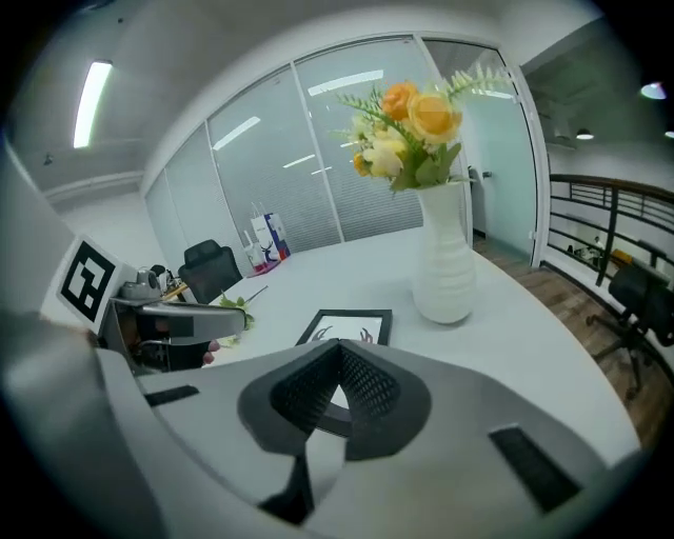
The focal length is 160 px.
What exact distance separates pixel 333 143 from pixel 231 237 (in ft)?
4.736

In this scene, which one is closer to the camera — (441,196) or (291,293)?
(441,196)

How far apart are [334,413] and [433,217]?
27.1cm

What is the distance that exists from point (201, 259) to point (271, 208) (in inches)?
31.29

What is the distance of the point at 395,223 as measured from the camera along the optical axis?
4.116 ft

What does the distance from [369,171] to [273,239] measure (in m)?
0.739

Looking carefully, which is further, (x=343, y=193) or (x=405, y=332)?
(x=343, y=193)

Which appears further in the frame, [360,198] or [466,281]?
[360,198]

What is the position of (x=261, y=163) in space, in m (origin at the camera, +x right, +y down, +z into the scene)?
(-0.713, -0.935, 1.227)

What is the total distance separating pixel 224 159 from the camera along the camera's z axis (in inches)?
49.09

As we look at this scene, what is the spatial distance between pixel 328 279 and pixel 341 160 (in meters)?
1.078

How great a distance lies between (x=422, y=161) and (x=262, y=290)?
598 mm

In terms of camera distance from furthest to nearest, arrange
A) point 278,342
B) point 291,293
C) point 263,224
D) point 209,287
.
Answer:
point 209,287
point 263,224
point 291,293
point 278,342

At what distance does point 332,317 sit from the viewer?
12.10 inches

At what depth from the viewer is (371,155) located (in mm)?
151

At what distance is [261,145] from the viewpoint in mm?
1158

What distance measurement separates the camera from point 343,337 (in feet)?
0.842

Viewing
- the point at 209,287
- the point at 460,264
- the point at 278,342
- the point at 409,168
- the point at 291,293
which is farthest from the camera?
the point at 209,287

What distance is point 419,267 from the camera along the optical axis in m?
0.217

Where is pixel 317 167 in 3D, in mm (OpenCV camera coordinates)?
(-180, -802, 1179)

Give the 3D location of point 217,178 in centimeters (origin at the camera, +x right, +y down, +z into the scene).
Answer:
(-131.4, -93.9, 133.6)

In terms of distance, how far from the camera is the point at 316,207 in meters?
1.321

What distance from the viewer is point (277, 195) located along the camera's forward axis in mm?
1329
